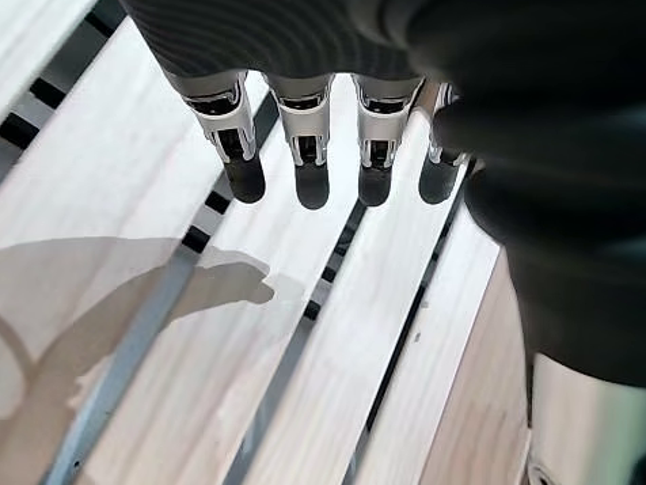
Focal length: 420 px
sensor-to-pixel (272, 313) distance: 224 millimeters
viewer distance to pixel (440, 461): 272 millimeters
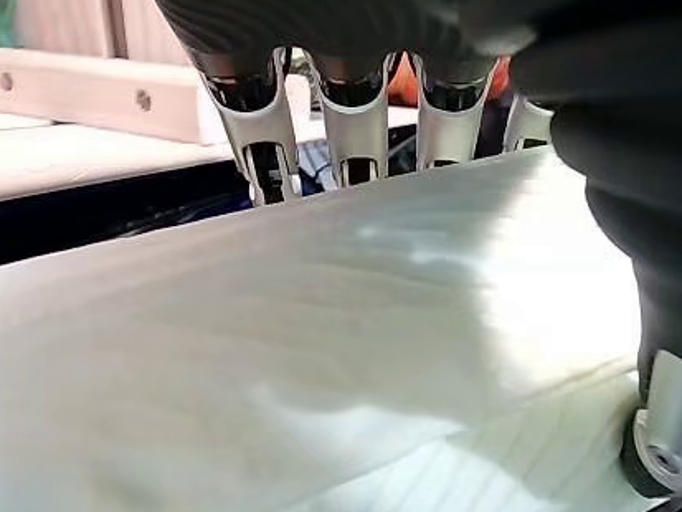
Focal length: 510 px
sensor-to-pixel (625, 380) distance: 86 millimeters
viewer distance to pixel (504, 479): 83 millimeters
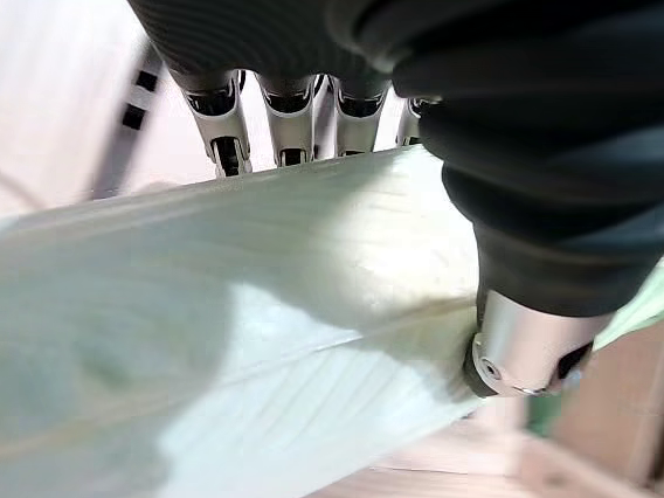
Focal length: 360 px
sensor-to-pixel (339, 474) distance: 95 millimeters
viewer distance to pixel (239, 409): 83 millimeters
